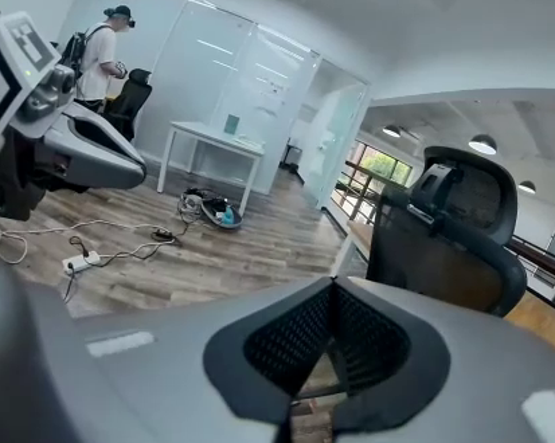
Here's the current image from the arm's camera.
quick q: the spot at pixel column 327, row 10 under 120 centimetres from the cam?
Nope
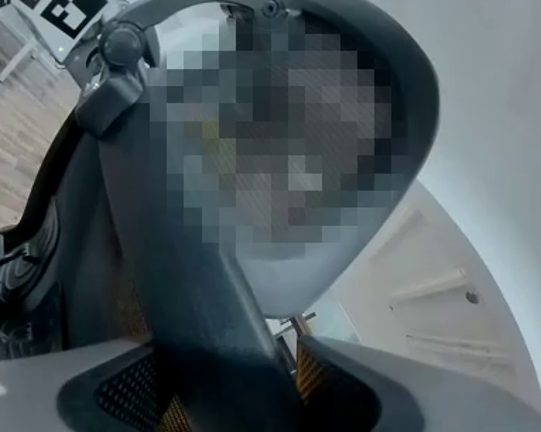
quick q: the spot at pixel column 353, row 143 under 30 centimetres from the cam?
Yep
